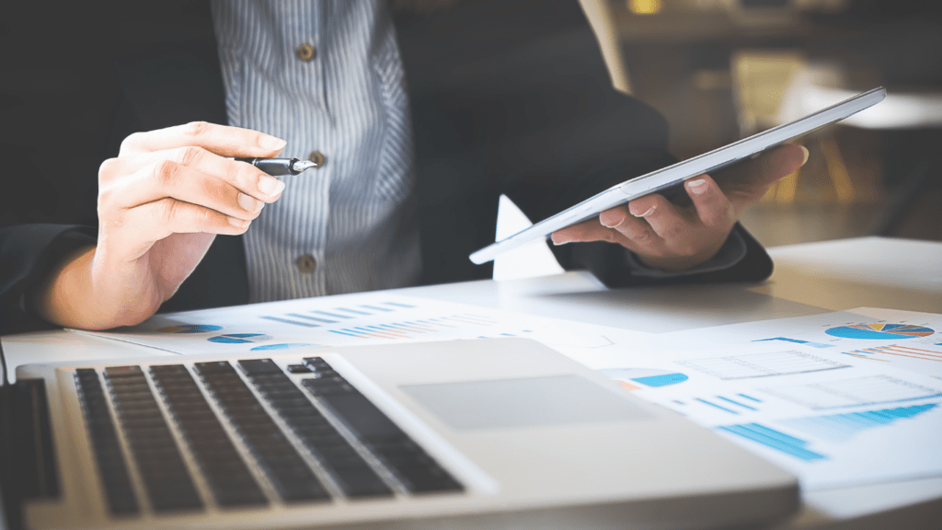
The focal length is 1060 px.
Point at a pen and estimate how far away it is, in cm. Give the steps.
Location: (280, 165)
Edge pixels: (234, 158), (316, 166)
Size in the image = √((316 − 234)² + (166 − 158)²) = 82 px
True size ≈ 4.3 cm
Depth = focal length × true size / size in the image = 1060 × 4.3 / 82 = 55.6 cm
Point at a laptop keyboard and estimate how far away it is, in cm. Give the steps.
Location: (258, 433)
Edge pixels: (86, 422), (462, 488)
Size in the image = √((462 − 86)² + (488 − 422)²) = 382 px
True size ≈ 12.6 cm
Depth = focal length × true size / size in the image = 1060 × 12.6 / 382 = 35.0 cm
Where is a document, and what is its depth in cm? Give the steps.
Location: (367, 329)
Edge pixels: (94, 334), (650, 334)
Size in the image = 650 − 94 = 556 px
True size ≈ 30.3 cm
Depth = focal length × true size / size in the image = 1060 × 30.3 / 556 = 57.8 cm
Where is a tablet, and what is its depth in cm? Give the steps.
Location: (682, 173)
Edge pixels: (470, 258), (886, 90)
Size in the image = √((886 − 470)² + (258 − 90)²) = 449 px
True size ≈ 22.2 cm
Depth = focal length × true size / size in the image = 1060 × 22.2 / 449 = 52.4 cm
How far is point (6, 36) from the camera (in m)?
0.766
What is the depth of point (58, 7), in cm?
74.3
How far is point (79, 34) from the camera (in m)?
0.758
